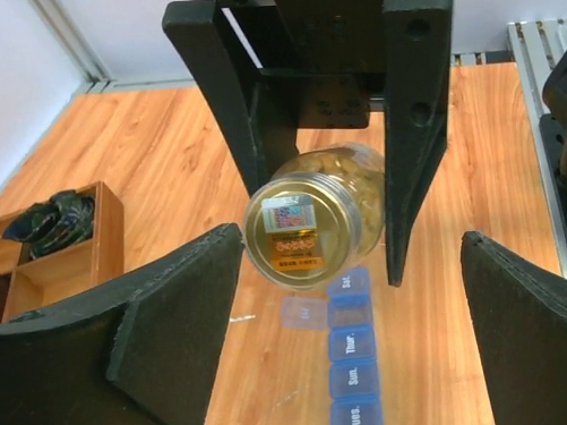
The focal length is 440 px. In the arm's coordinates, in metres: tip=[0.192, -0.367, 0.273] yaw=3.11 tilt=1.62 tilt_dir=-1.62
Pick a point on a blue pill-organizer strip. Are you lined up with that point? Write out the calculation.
Blue pill-organizer strip: at (357, 414)
Going straight down, the gripper lands at: (343, 234)
Offset right in the image: about -0.039 m (as if seen from straight overhead; perspective puts the point's pixel right of the landing spot)
Offset up in the image: about 0.009 m (as if seen from straight overhead; perspective puts the point's pixel below the landing spot)
Image right, in the arm's axes = (cos(yaw), sin(yaw)) = (cos(3.11), sin(3.11)) = (-1.000, 0.032)
Image up, in the arm's axes = (-sin(yaw), cos(yaw)) = (-0.032, -1.000)
Move = offset right * image right + offset up * image up = -0.039 * (-1.000, 0.032) + 0.009 * (-0.032, -1.000) = (0.039, -0.010) m
Goal = tip + move = (0.192, -0.367) + (0.039, -0.010) = (0.231, -0.377) m
Length of the move = sqrt(0.039^2 + (-0.010)^2) = 0.040 m
Lined up (within 0.02 m)? 0.040 >= 0.02, so no
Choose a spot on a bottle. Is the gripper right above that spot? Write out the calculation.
Bottle: at (311, 221)
Going straight down, the gripper lands at: (343, 234)
Offset right in the image: about -0.009 m
Offset up in the image: about 0.001 m
Image right, in the arm's axes = (cos(yaw), sin(yaw)) = (cos(3.11), sin(3.11)) = (-1.000, 0.032)
Image up, in the arm's axes = (-sin(yaw), cos(yaw)) = (-0.032, -1.000)
Move = offset right * image right + offset up * image up = -0.009 * (-1.000, 0.032) + 0.001 * (-0.032, -1.000) = (0.009, -0.001) m
Goal = tip + move = (0.192, -0.367) + (0.009, -0.001) = (0.201, -0.368) m
Length of the move = sqrt(0.009^2 + (-0.001)^2) = 0.009 m
Lined up (within 0.02 m)? 0.009 < 0.02, so yes
